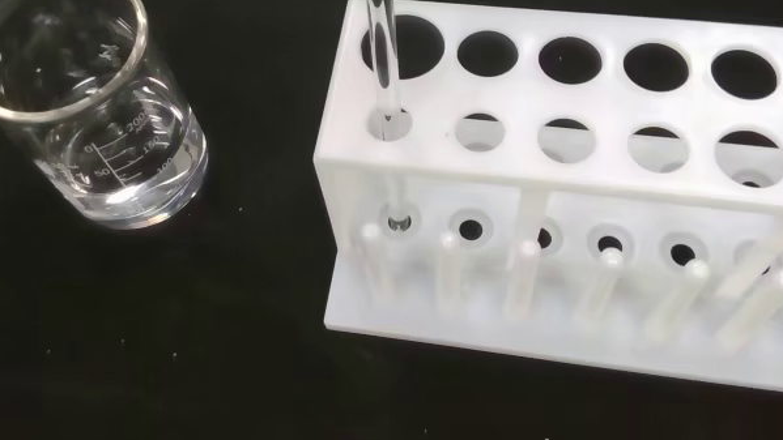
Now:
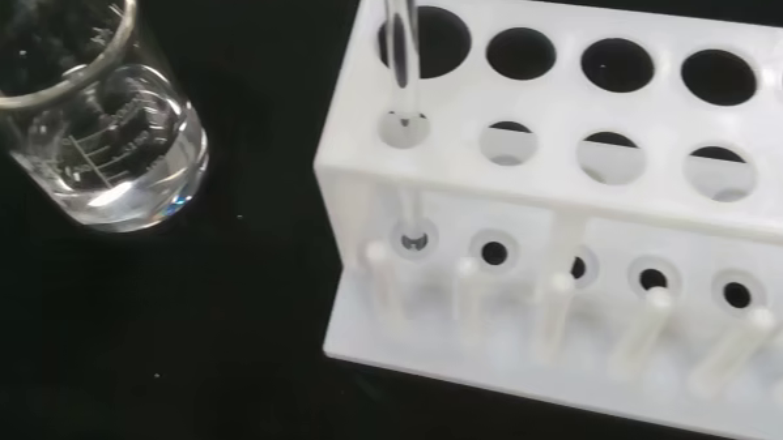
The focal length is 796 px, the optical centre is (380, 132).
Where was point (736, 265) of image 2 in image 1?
[679, 228]
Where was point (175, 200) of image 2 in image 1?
[181, 197]
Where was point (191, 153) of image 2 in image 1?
[194, 154]
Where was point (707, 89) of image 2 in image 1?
[646, 78]
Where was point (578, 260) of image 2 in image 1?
[543, 231]
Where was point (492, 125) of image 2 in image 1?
[465, 117]
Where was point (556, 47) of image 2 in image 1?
[517, 47]
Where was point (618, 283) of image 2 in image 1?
[579, 250]
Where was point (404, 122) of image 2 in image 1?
[388, 117]
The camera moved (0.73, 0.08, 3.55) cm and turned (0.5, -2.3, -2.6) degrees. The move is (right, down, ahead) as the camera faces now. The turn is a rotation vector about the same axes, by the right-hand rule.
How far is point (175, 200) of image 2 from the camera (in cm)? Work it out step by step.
In image 1: (181, 197)
Lens distortion: small
With the camera's turn undone = (181, 197) rotated by (-0.5, 2.3, 2.6) degrees = (212, 195)
Shift in x = 212 − 175 = 37 px
Pixels from centre = 212 − 380 = -168 px
Depth = (focal length × move right − pixels from centre × move ahead) ÷ shift = (796 × 0.73 − (-168) × 3.55) ÷ 37 = (581.08 − (-596.4)) ÷ 37 = 1177.48 ÷ 37 = 31.8 cm
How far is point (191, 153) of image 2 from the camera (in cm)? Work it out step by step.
In image 1: (194, 154)
Lens distortion: small
With the camera's turn undone = (194, 154) rotated by (-0.5, 2.3, 2.6) degrees = (226, 153)
Shift in x = 226 − 191 = 35 px
Pixels from centre = 226 − 380 = -154 px
Depth = (focal length × move right − pixels from centre × move ahead) ÷ shift = (796 × 0.73 − (-154) × 3.55) ÷ 35 = (581.08 − (-546.7)) ÷ 35 = 1127.78 ÷ 35 = 32.2 cm
